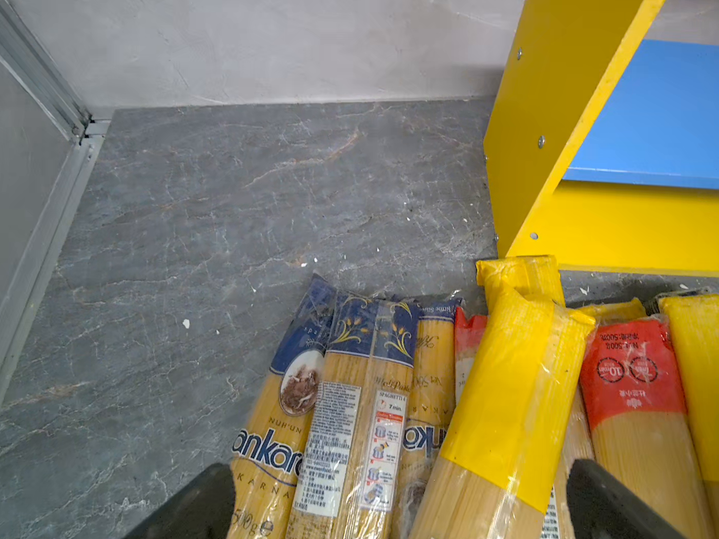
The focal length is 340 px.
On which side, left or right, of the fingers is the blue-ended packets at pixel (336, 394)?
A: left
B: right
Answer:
A
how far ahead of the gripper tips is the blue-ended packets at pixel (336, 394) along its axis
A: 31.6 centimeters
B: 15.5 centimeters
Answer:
B
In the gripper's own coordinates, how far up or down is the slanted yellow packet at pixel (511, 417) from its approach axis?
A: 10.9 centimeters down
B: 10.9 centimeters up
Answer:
A
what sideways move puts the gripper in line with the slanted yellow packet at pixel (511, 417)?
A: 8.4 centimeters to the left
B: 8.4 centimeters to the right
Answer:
B
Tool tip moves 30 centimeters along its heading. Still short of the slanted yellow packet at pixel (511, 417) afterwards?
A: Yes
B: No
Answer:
B
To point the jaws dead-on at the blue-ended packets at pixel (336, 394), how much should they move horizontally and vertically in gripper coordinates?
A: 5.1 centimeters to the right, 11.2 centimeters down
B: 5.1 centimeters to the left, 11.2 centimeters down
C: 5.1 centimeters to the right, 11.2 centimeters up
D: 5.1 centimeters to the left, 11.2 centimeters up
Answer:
B
